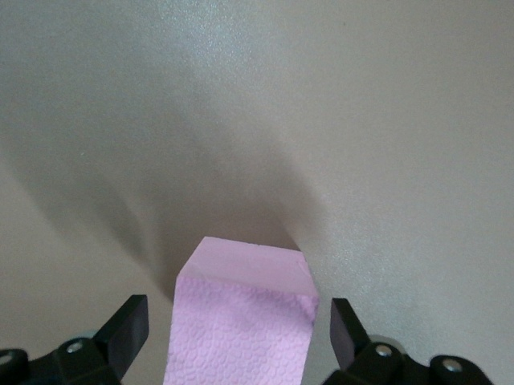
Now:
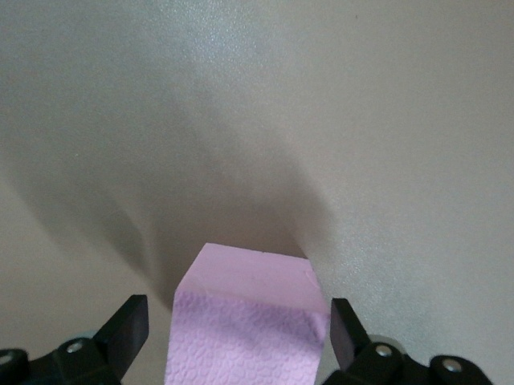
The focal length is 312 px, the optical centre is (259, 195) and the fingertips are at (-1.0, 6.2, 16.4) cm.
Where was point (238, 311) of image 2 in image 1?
[235, 295]
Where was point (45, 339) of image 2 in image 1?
[46, 335]
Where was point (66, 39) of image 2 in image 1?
[72, 45]
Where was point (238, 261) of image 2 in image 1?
[235, 252]
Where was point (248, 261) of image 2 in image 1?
[244, 252]
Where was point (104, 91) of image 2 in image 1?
[108, 93]
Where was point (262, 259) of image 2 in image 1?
[257, 250]
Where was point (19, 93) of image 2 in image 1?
[28, 95]
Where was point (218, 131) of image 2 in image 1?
[216, 130]
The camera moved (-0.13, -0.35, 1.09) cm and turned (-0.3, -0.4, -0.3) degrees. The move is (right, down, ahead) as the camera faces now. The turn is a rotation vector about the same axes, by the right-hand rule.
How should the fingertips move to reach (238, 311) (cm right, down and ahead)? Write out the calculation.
Match in image 1: (235, 295)
Lens distortion: small
With the camera's turn undone = (235, 295) rotated by (0.3, 0.4, 0.3) degrees = (237, 293)
Shift in y = 293 - 311 = -18 px
Pixels from centre = 293 - 195 = 98 px
Depth = (focal length * move down - pixels from centre * move ahead) / shift = (312 * (-0.35) - 98 * 1.09) / (-18) = (-109.2 - 106.82) / (-18) = -216.02 / (-18) = 12.0 cm
Right of the camera = (x - centre x) * depth / focal length = (238 - 259) * 12.0 / 312 = -0.8 cm
Down from the camera = (y - centre y) * depth / focal length = (311 - 195) * 12.0 / 312 = 4.5 cm
Offset = (right, down, depth) - fingertips = (-0.8, 4.5, 12.0) - (-1.0, 6.2, 16.4) = (0.2, -1.7, -4.4) cm
Would the fingertips close on that exact spot? no
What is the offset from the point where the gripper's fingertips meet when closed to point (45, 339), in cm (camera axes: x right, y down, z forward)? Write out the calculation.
Match in image 1: (46, 335)
Lens distortion: small
With the camera's turn undone = (46, 335) rotated by (0.3, 0.4, 0.3) degrees = (49, 331)
Shift in y = 331 - 339 = -8 px, too small to triangulate
Depth ~ 18.9 cm
Right of the camera ~ -13.1 cm
Down from the camera ~ 8.8 cm
Offset = (right, down, depth) - fingertips = (-13.1, 8.8, 18.9) - (-1.0, 6.2, 16.4) = (-12.1, 2.6, 2.5) cm
Would the fingertips close on that exact spot? no
